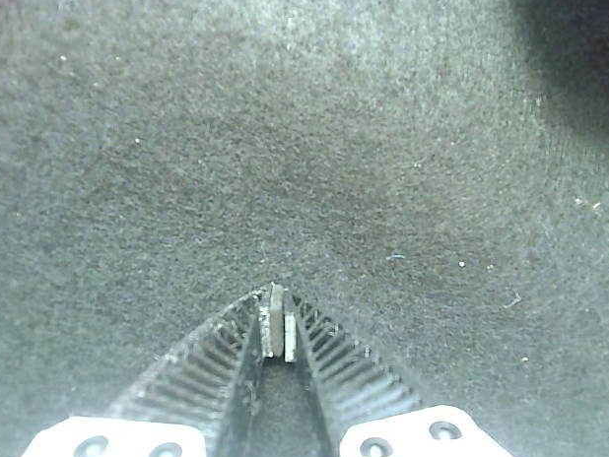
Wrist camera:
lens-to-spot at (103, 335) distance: 0.126 m
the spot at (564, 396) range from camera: 0.138 m
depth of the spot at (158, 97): 0.115 m
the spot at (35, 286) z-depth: 0.122 m
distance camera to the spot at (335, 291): 0.130 m
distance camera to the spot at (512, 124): 0.124 m
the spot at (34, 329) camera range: 0.124 m
